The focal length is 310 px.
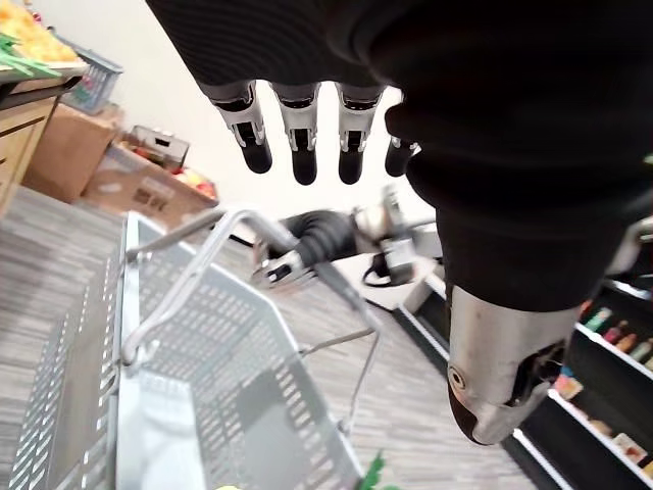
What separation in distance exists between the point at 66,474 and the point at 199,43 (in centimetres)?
25.1

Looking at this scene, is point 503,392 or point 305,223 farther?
point 305,223

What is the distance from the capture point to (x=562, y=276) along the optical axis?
0.299 ft

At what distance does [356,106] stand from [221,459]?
1.478 ft

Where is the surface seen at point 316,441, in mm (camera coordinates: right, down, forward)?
(-21, 221, 364)

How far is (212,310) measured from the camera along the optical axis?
45.8 cm

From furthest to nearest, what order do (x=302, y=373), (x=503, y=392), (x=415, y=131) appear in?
(x=302, y=373) > (x=503, y=392) > (x=415, y=131)

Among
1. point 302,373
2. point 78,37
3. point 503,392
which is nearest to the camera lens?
point 503,392

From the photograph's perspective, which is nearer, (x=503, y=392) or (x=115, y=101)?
(x=503, y=392)

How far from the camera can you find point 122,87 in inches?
67.68

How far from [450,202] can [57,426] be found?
31.1 cm

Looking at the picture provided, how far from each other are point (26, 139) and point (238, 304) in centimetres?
82.6

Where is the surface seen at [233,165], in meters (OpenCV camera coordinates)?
(-0.709, -0.618, 2.155)

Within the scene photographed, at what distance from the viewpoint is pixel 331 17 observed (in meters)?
0.061

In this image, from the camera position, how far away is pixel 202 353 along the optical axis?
469mm

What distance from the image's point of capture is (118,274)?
28.4 centimetres

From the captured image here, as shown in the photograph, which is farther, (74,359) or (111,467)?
(74,359)

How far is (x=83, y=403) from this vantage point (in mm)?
213

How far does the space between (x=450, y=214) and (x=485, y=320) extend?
43mm

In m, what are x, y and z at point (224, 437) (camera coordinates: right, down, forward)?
(-0.148, 0.247, 0.417)

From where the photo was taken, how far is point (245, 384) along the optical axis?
449 millimetres

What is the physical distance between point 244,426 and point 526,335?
420 mm

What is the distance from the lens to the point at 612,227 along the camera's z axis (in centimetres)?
7.8
